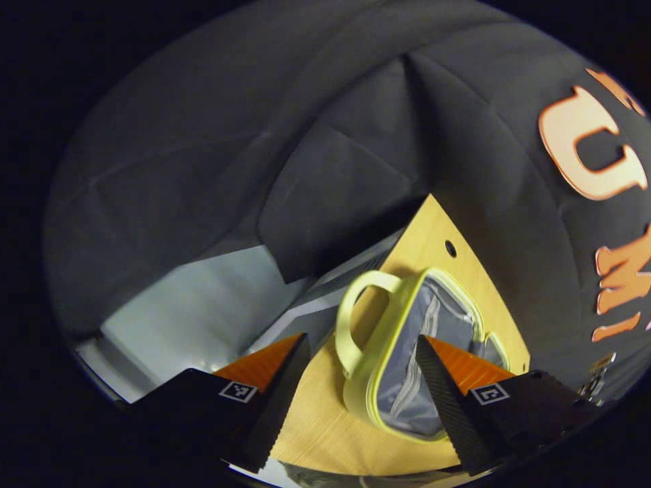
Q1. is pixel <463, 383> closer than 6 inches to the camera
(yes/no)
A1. yes

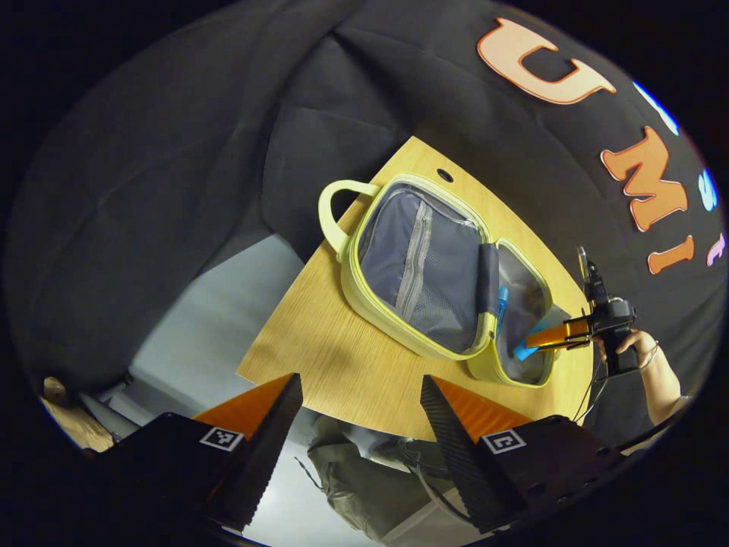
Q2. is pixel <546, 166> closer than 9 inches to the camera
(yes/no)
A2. no

